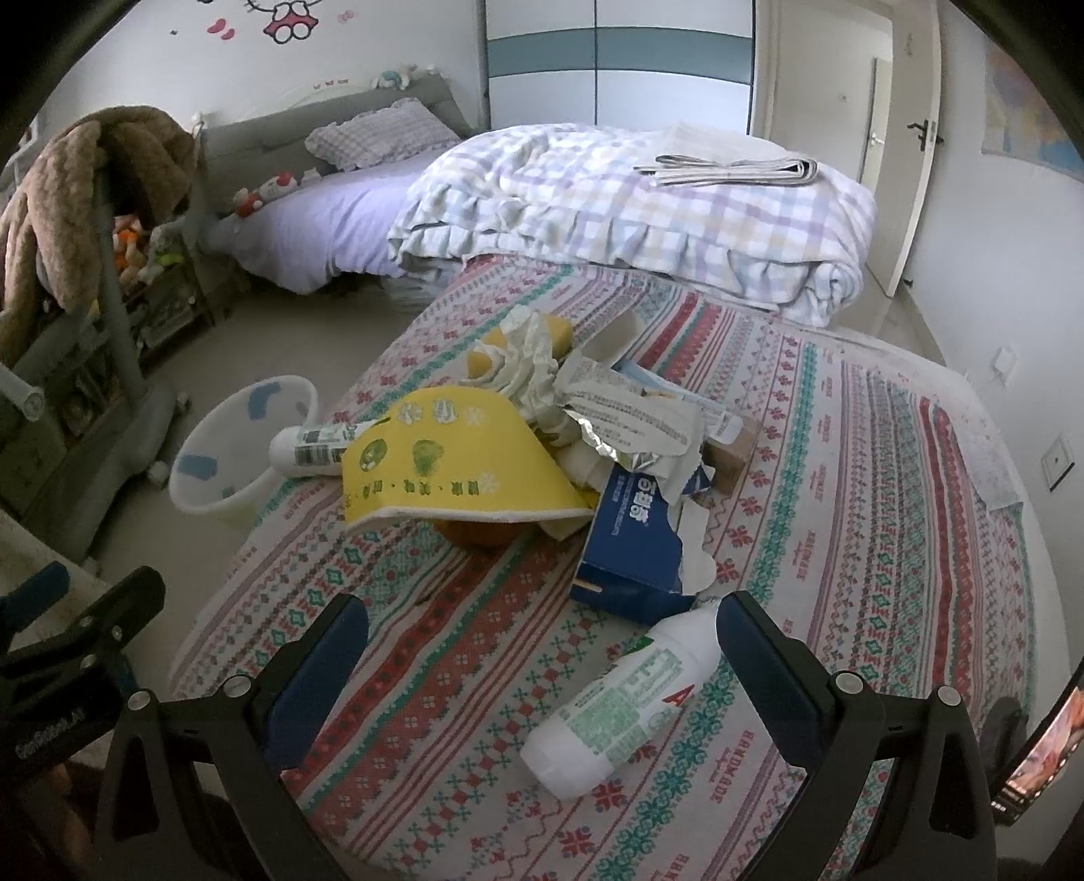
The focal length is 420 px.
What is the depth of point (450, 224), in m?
0.503
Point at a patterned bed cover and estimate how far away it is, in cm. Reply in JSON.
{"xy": [856, 524], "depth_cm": 24.1}
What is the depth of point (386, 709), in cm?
17.7
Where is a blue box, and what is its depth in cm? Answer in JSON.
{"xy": [630, 564], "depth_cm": 19.6}
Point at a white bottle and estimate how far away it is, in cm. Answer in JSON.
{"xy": [596, 732], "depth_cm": 14.5}
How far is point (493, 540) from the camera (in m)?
0.236
